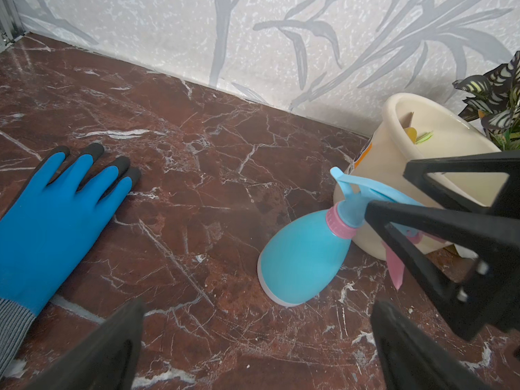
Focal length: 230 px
gripper advance needed to reach the glove at (43,226) ... 5.2 inches
the glove at (43,226) offset from gripper (L/R) ... Left 8.6 inches
